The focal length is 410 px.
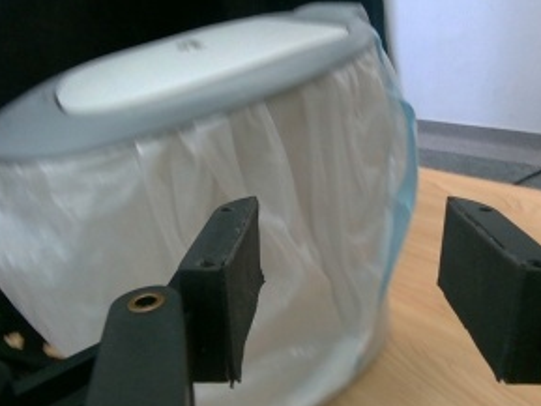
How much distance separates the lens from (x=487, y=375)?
0.288m

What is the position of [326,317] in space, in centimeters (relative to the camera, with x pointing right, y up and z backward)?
(3.4, -6.8, -23.8)

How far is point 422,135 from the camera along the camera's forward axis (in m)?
1.984

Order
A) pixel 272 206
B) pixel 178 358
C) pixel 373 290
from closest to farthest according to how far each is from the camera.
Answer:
pixel 178 358, pixel 272 206, pixel 373 290

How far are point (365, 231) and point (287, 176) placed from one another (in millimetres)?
66

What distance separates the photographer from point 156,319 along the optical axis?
0.067m

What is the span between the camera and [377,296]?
24.5 cm

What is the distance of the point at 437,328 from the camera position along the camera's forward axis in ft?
1.097

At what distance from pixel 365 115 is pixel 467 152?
178.0 cm

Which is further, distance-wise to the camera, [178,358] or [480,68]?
[480,68]

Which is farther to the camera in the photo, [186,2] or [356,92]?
[186,2]

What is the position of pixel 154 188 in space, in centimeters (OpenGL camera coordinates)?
(-4.6, 0.6, -17.0)

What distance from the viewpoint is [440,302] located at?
356mm

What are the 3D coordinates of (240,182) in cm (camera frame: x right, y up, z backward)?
(-1.3, 0.9, -18.2)

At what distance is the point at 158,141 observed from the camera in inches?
6.55

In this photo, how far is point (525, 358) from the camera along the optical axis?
71 mm

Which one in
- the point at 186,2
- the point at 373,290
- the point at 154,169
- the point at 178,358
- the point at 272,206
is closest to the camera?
the point at 178,358

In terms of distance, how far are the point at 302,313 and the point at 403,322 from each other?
16.4 cm

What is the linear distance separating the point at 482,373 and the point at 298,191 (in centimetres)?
21.9

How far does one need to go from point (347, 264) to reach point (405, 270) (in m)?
0.200

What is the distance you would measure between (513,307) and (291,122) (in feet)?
0.438

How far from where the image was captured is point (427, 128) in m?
1.964

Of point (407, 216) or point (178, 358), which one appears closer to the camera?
point (178, 358)
